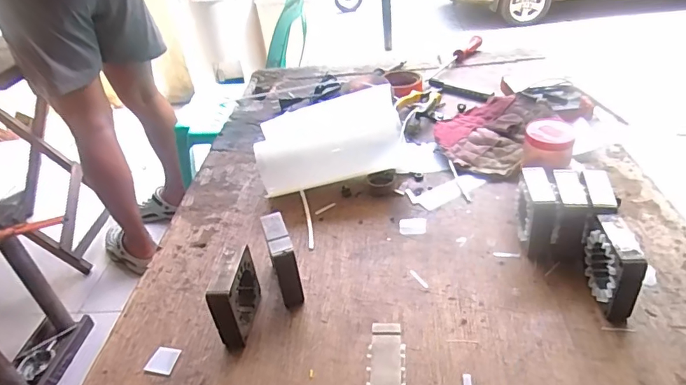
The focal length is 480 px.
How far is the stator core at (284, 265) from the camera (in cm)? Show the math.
Opposite edges: (271, 213), (296, 306)
Physical span ≈ 10.4 cm
Span in pixels = sqrt((296 - 271)^2 + (306 - 213)^2) = 96 px
Depth = focal length * physical span / span in pixels = 480 * 10.4 / 96 = 52.0 cm
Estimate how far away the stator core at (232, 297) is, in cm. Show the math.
Opposite edges: (222, 256), (246, 342)
Physical span ≈ 8.9 cm
Span in pixels = sqrt((246 - 222)^2 + (342 - 256)^2) = 89 px
Depth = focal length * physical span / span in pixels = 480 * 8.9 / 89 = 48.0 cm
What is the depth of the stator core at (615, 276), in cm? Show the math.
Opposite edges: (615, 214), (615, 324)
Physical span ≈ 10.5 cm
Span in pixels = 324 - 214 = 110 px
Depth = focal length * physical span / span in pixels = 480 * 10.5 / 110 = 45.8 cm
